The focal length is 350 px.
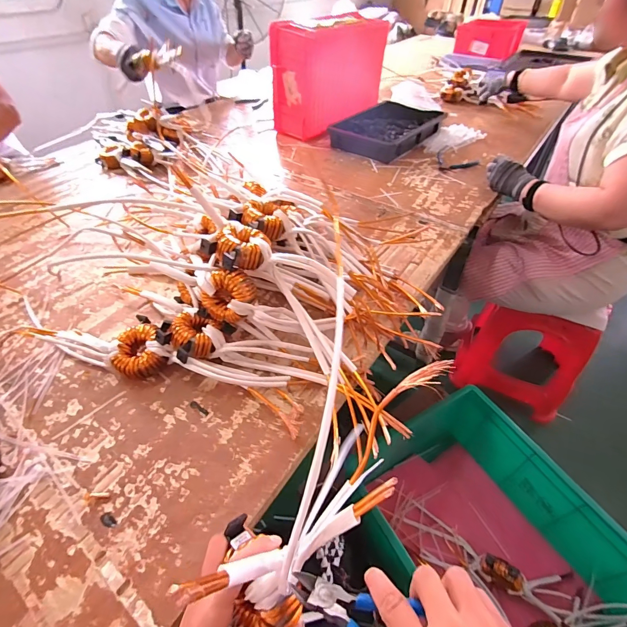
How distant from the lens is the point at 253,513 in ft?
1.269

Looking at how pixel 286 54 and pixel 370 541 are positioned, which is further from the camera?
pixel 286 54

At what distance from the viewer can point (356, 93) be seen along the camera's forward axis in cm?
115.1

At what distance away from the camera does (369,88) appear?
1.172 m

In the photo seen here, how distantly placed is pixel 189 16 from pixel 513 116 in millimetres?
1220

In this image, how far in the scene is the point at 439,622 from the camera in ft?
0.733

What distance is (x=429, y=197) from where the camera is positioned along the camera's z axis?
883mm

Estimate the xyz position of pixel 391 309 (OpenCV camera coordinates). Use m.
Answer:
(0.129, -0.007, 0.580)

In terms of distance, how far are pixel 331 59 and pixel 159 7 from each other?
2.180ft

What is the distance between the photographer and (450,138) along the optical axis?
3.710 feet

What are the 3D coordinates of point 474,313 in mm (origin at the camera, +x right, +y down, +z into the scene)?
(648, -1, 1414)

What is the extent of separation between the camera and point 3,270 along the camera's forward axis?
0.689 metres

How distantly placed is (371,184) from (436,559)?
92.4 cm

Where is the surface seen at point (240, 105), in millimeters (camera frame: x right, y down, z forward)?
(-287, -820, 1392)

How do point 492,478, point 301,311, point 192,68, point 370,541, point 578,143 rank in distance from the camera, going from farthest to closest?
point 192,68, point 492,478, point 578,143, point 370,541, point 301,311

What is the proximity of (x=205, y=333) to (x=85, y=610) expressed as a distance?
1.017 ft

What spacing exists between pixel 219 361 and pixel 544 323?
987mm

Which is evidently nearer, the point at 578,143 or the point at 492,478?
the point at 578,143

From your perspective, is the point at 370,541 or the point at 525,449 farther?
the point at 525,449

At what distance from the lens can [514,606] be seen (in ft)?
2.497

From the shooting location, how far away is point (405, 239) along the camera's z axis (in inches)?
29.45

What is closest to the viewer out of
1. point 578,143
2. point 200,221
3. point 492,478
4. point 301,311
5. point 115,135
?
point 301,311

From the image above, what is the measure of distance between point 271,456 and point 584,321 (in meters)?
0.981
